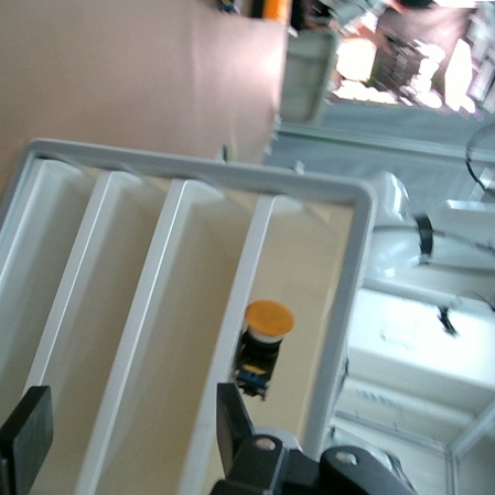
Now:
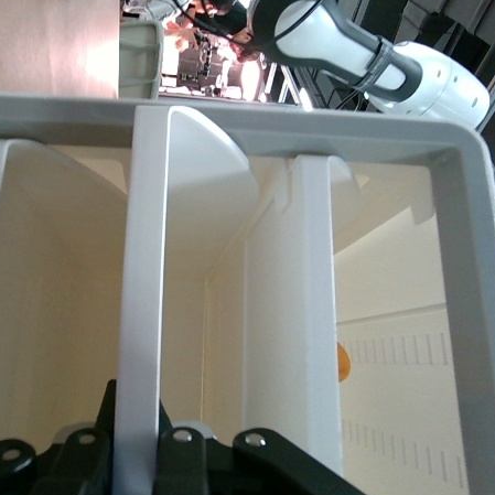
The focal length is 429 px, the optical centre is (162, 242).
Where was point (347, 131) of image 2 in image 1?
[288, 181]
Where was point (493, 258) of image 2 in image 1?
[354, 267]
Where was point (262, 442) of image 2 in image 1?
on the gripper
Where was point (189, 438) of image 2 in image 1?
on the gripper
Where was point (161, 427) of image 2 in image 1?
on the gripper
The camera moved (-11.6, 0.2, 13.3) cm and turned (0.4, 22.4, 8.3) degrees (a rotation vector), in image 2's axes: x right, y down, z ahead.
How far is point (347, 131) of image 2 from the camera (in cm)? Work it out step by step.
In image 1: (288, 181)
Lens distortion: small
Without the rotation = (288, 181) rotated by (-0.4, -22.4, -8.3) degrees = (108, 181)
Parallax in x = 108 - 347 = -239 px
Pixels from centre = 108 - 162 = -54 px
Depth = (focal length × move right - pixels from centre × move ahead) / parallax = (429 × (-11.6) - (-54) × 13.3) / (-239) = (-4976.4 - (-718.2)) / (-239) = -4258.2 / (-239) = 17.8 cm
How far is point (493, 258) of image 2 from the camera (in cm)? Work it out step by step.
In image 1: (354, 267)
Lens distortion: small
Without the rotation = (354, 267) rotated by (-0.4, -22.4, -8.3) degrees = (177, 254)
Parallax in x = 177 - 493 = -316 px
Pixels from centre = 177 - 162 = 15 px
Depth = (focal length × move right - pixels from centre × move ahead) / parallax = (429 × (-11.6) - 15 × 13.3) / (-316) = (-4976.4 - 199.5) / (-316) = -5175.9 / (-316) = 16.4 cm
